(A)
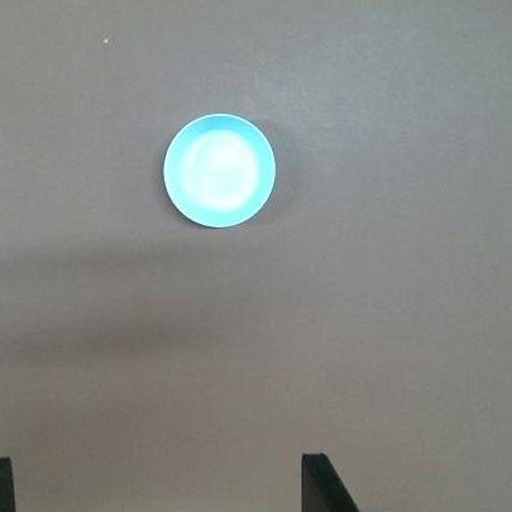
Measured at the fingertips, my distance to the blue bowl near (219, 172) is 442 mm.
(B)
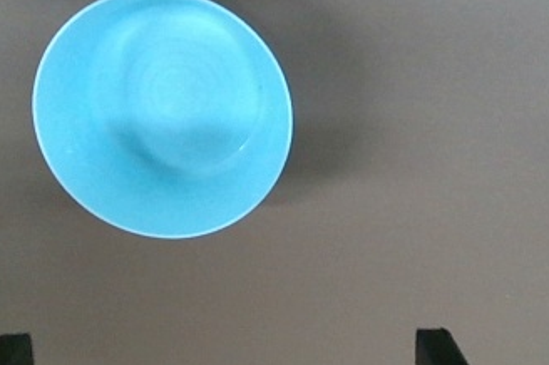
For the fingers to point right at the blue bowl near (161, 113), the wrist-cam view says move up.
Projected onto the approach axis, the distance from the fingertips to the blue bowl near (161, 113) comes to 182 mm.
